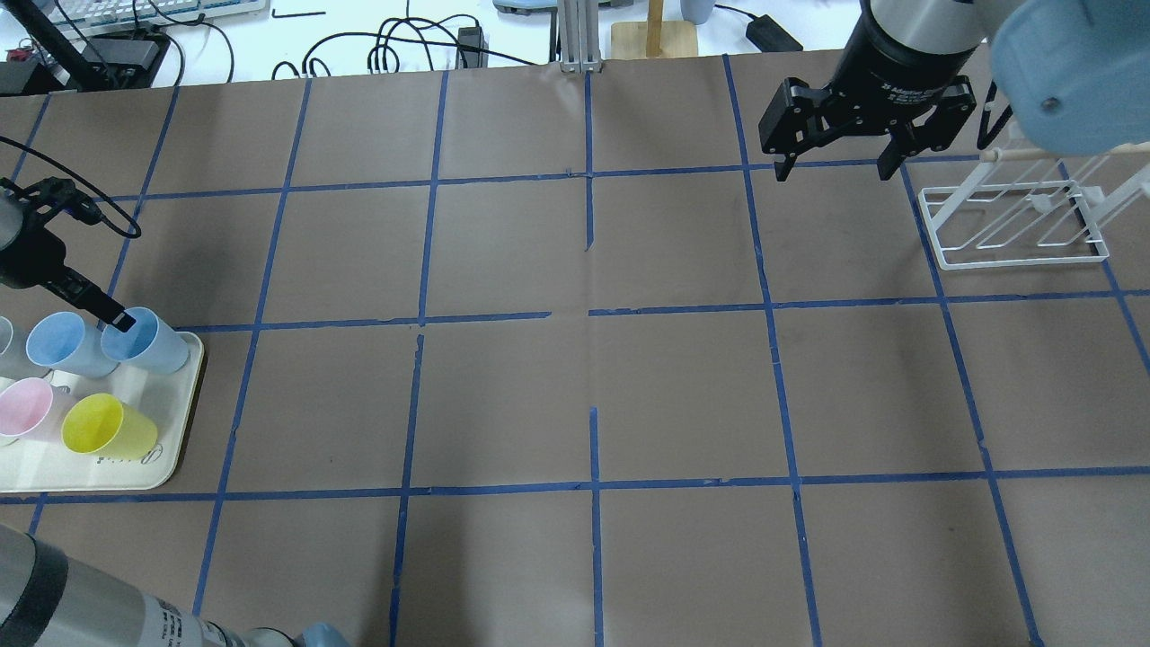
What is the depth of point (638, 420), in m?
0.82
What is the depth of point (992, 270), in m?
0.87
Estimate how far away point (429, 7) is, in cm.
128.2
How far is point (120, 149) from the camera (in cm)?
106.4
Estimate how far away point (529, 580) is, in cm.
74.4
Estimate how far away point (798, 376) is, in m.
0.83
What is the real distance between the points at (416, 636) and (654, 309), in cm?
50.4
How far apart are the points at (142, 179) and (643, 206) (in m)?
0.82
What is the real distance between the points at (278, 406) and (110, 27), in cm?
99.8
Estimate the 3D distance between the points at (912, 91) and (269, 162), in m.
0.96
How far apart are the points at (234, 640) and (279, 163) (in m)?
0.79
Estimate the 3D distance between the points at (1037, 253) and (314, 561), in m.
1.05
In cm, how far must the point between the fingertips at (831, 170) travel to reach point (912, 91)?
14.7
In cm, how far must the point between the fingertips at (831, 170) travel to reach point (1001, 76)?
28.0
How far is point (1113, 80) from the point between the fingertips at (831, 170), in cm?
32.4
